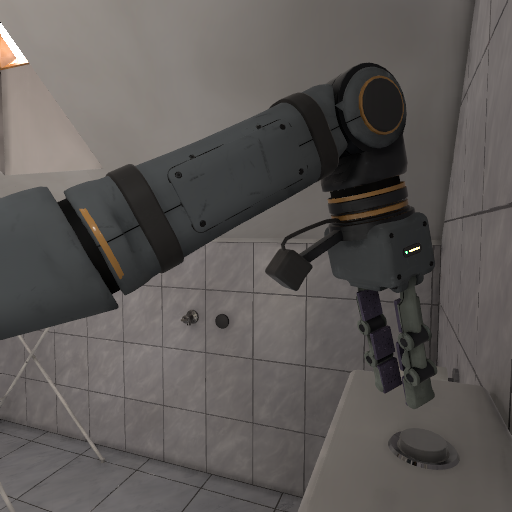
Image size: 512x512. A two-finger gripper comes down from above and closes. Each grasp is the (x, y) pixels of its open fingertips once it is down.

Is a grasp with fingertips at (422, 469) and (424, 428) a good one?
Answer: Yes

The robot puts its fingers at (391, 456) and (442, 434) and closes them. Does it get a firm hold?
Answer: Yes

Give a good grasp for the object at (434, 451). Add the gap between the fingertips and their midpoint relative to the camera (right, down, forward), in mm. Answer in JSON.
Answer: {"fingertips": [[387, 439], [461, 455]], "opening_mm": 62, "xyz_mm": [152, 174, 348]}

